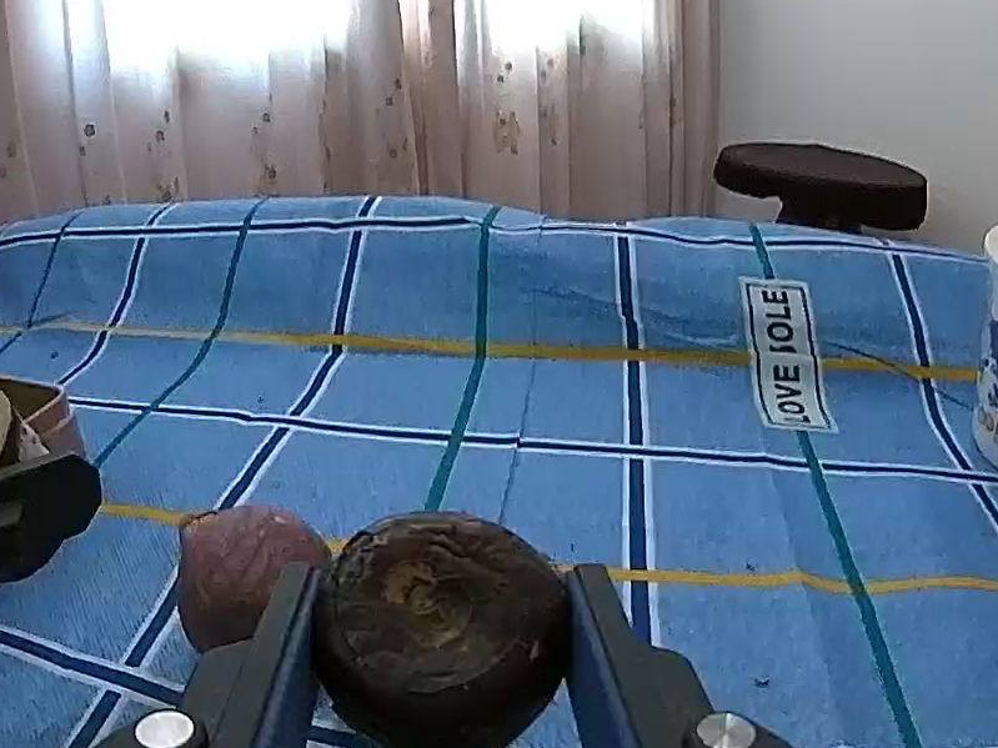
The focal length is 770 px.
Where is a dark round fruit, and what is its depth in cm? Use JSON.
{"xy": [442, 639], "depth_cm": 10.2}
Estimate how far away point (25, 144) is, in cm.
98.5
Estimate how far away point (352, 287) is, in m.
0.421
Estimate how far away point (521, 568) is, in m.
0.109
